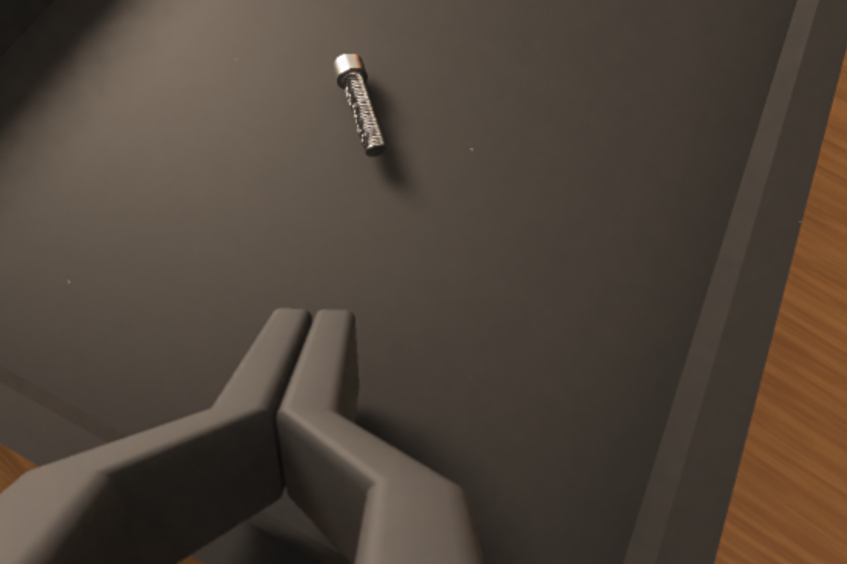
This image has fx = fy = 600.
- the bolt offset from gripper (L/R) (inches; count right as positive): +0.1
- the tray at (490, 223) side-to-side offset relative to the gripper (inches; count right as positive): +1.3
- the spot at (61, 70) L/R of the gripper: left
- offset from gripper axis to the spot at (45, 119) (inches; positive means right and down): (-3.0, -1.2)
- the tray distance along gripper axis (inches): 1.2
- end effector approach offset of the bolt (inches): 1.9
